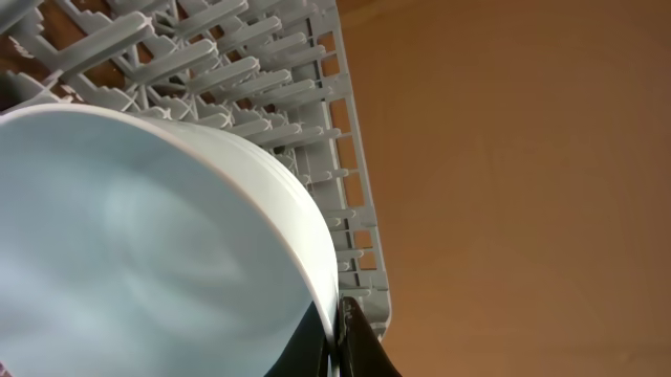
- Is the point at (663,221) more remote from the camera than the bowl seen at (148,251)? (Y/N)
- Y
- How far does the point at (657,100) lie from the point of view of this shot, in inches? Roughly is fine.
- 19 in
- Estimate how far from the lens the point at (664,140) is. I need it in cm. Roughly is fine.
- 48 cm
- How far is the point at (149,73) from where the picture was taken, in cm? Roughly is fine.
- 26 cm
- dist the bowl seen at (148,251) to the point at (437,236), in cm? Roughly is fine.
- 52 cm
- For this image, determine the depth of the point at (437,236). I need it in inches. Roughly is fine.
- 23 in
